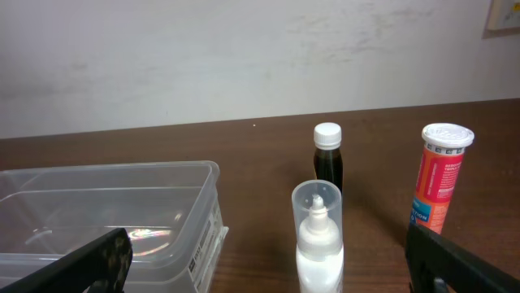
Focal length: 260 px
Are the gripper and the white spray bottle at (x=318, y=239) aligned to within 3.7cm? no
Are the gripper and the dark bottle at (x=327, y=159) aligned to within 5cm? no
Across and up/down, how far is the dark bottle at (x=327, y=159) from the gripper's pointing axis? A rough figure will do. To line the gripper up with the dark bottle at (x=327, y=159) in its own frame, it should move 8cm to the right and 7cm down.
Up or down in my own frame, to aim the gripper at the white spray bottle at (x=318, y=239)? In the gripper frame, the vertical direction toward the white spray bottle at (x=318, y=239) is down.
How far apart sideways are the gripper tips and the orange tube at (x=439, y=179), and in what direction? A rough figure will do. The left/right displacement of the orange tube at (x=439, y=179) relative to the tool tip is 15cm to the right.
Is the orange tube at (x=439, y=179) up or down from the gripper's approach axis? In the gripper's own frame, pointing straight at the orange tube at (x=439, y=179) requires the gripper to move down.
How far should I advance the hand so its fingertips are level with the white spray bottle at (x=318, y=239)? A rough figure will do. The axial distance from the jaws to the white spray bottle at (x=318, y=239) is 5cm.
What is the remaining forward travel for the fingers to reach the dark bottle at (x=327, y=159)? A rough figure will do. The gripper's remaining advance to be level with the dark bottle at (x=327, y=159) is 20cm.
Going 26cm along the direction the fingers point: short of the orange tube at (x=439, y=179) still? no
